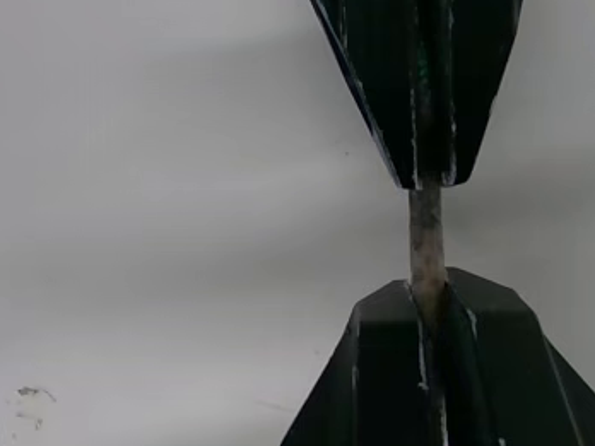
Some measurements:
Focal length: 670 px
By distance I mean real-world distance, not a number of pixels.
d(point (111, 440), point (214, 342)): 1.2 inches
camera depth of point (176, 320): 5.6 inches
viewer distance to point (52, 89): 5.9 inches
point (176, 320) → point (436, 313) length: 2.7 inches
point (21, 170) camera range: 5.8 inches
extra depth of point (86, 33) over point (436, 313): 2.4 inches
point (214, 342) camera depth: 5.5 inches
